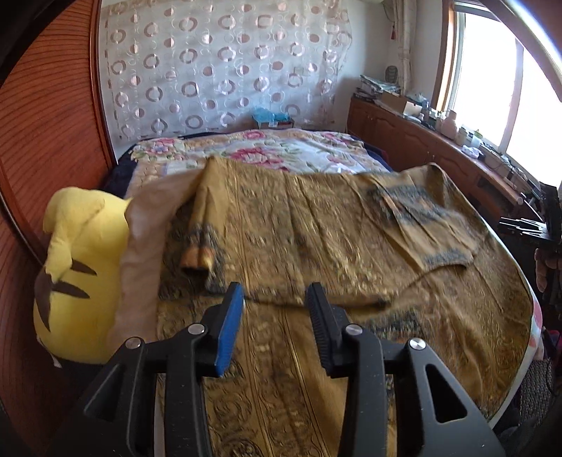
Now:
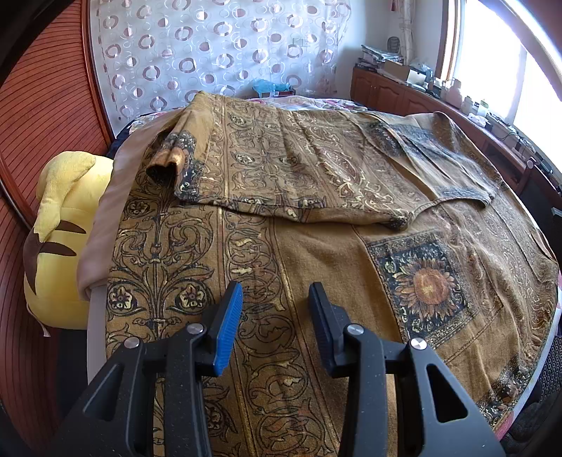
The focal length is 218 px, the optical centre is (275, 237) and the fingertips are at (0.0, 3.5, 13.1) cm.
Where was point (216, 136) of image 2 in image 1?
[232, 216]
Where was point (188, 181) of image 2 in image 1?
[214, 272]
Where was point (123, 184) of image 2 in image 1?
[147, 254]
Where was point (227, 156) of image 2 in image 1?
[242, 239]
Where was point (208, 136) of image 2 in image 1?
[225, 217]
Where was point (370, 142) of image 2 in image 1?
[366, 214]
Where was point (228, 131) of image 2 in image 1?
[242, 207]
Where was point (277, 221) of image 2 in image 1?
[287, 308]
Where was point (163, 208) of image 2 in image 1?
[194, 296]
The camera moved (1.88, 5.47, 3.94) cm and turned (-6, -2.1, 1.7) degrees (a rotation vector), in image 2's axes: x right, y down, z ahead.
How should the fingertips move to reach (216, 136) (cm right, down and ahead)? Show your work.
In image 1: (232, 216)
Lens distortion: too large to triangulate
Depth by eye ≈ 19.7 cm
Right of the camera ≈ -5.9 cm
Down from the camera ≈ -10.1 cm
From the fingertips = (right, down, depth) - fingertips = (-5.9, -10.1, 19.7) - (0.0, 3.5, 13.1) = (-5.9, -13.6, 6.6) cm
Between the fingers? no
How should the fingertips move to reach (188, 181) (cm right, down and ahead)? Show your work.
In image 1: (214, 272)
Lens distortion: too large to triangulate
Depth by eye ≈ 15.0 cm
Right of the camera ≈ -6.5 cm
Down from the camera ≈ -4.2 cm
From the fingertips = (right, down, depth) - fingertips = (-6.5, -4.2, 15.0) - (0.0, 3.5, 13.1) = (-6.5, -7.7, 1.9) cm
Between the fingers? no
